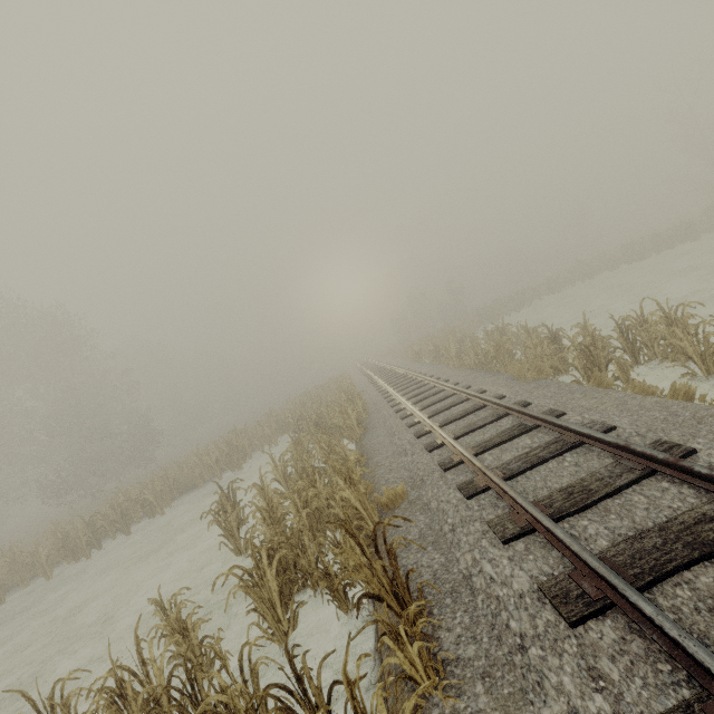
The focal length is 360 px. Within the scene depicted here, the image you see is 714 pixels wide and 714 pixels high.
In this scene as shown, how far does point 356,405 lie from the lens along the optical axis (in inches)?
591

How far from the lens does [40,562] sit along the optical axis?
14.7m

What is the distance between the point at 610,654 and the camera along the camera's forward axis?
2.57 metres

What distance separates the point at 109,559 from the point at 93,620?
5.56 metres

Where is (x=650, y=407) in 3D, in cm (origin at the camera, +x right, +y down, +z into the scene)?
(479, 83, 581)

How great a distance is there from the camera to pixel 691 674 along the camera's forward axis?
87.0 inches

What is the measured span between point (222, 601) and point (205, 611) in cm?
36

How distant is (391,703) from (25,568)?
20669 mm

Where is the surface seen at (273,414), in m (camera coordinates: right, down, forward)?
(-6.17, 4.26, 26.48)

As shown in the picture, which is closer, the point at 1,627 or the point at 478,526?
the point at 478,526

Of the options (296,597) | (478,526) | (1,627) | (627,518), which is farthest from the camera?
(1,627)

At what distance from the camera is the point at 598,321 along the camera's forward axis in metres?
17.7

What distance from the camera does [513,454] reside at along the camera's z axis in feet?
19.8

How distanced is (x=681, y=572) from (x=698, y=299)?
16.0 meters

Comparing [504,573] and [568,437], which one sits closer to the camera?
[504,573]

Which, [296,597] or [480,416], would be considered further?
[480,416]

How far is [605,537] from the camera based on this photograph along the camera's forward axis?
358cm

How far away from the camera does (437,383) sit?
45.0 feet

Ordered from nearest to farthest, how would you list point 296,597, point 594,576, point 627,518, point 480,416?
point 594,576, point 627,518, point 296,597, point 480,416

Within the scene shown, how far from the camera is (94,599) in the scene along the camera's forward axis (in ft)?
35.7

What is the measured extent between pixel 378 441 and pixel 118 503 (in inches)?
526
